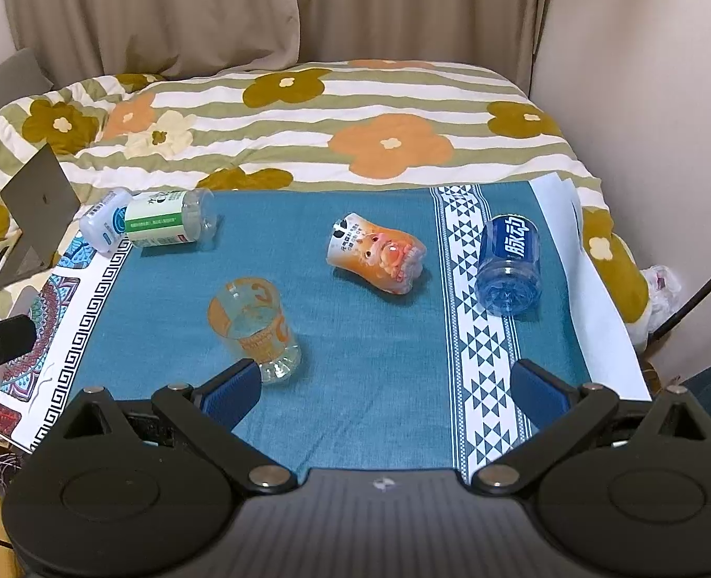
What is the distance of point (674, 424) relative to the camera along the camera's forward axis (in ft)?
0.21

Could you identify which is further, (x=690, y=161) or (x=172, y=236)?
(x=690, y=161)

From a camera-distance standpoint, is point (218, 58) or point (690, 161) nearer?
point (690, 161)

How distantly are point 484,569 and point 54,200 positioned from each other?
1067mm

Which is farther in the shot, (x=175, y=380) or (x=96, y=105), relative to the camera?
(x=96, y=105)

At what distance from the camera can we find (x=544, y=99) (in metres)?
1.17

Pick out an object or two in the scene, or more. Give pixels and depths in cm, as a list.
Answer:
- wall (664, 105): 58.7 cm
- blue bottle (509, 265): 33.4 cm
- orange cartoon cup (377, 254): 35.7 cm
- white-blue bottle (102, 220): 41.9 cm
- green-label bottle (167, 218): 40.7 cm

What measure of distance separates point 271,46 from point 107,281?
117.3 cm

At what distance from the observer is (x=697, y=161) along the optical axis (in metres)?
0.53

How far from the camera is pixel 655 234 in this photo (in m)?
0.70

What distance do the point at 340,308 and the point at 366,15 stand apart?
51.00 inches

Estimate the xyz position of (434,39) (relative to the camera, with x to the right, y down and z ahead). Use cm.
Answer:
(28.8, -94.4, 124.1)

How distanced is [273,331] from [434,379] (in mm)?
146

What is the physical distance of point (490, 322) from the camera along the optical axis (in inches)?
14.42

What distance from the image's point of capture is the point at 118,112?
1124 mm

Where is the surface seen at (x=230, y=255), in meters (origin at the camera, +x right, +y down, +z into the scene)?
(-0.145, -0.038, 0.437)

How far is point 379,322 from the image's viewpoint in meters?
0.37

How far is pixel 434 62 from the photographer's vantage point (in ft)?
4.04
